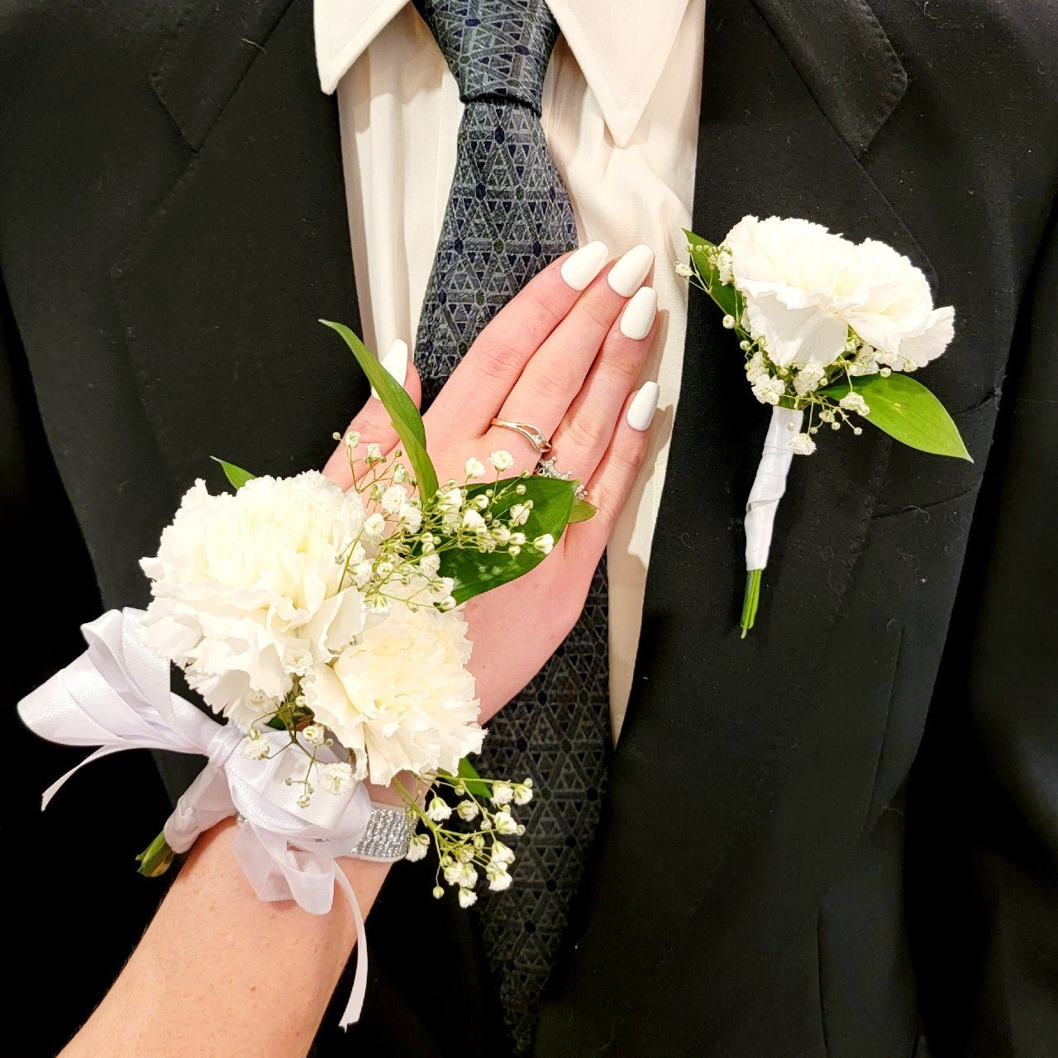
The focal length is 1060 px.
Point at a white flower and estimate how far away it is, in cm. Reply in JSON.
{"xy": [253, 588], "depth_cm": 29.3}
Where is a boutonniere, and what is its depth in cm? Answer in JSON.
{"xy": [822, 350], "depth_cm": 36.6}
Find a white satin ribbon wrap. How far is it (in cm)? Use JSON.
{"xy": [227, 780], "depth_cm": 35.8}
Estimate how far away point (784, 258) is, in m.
0.36
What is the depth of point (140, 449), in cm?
44.2
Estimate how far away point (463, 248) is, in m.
0.42
